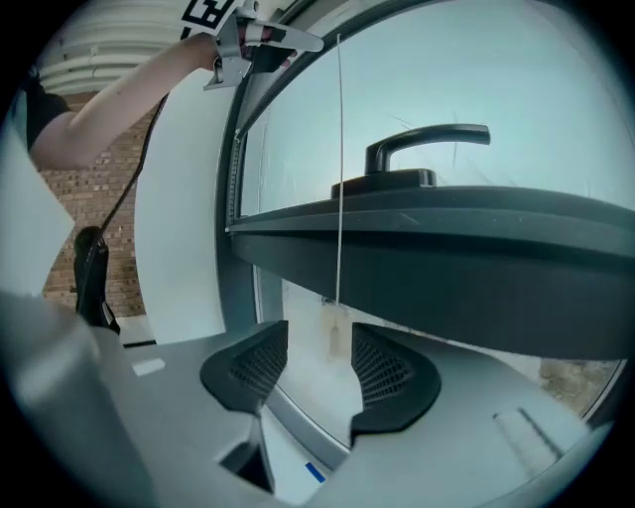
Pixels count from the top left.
distance from camera to the surface at (x=191, y=183) = 12.9 inches
distance camera to the surface at (x=251, y=135) = 14.0 inches
depth reading for the surface at (x=265, y=286) = 17.8 inches
the surface at (x=264, y=138) z-depth = 14.9 inches
measured depth of the surface at (x=319, y=110) = 9.0 inches
